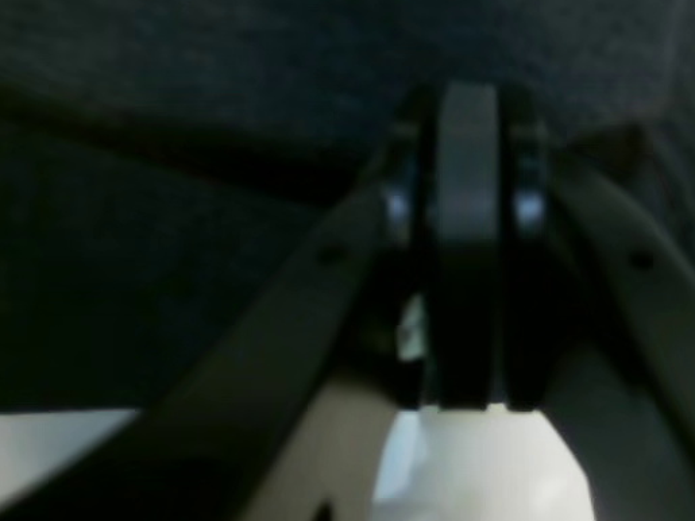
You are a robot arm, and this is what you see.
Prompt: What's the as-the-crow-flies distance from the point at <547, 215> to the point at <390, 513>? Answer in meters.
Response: About 0.134 meters, straight-line.

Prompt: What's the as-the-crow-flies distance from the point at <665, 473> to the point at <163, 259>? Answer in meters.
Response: About 0.147 meters, straight-line.

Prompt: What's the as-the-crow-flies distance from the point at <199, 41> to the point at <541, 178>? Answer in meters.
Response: About 0.109 meters, straight-line.

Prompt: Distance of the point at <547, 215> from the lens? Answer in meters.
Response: I'd say 0.091 meters.

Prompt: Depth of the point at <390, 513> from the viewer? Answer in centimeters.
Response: Estimated at 20.3 centimeters.

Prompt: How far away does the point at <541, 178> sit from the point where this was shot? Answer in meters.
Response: Roughly 0.094 meters.

